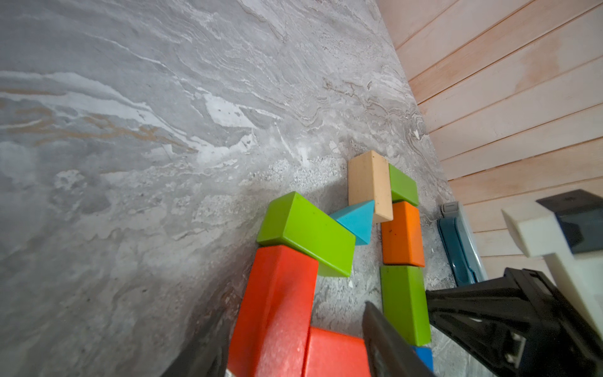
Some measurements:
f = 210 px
Estimate the camera's range to the top red brick at x=277, y=310. Reply in plain English.
=> Estimated at 9.9 centimeters.
Is the top red brick at x=277, y=310 left or right of the gripper, and by how much? Reply in plain English.
=> About 0.9 centimeters to the left, I think.
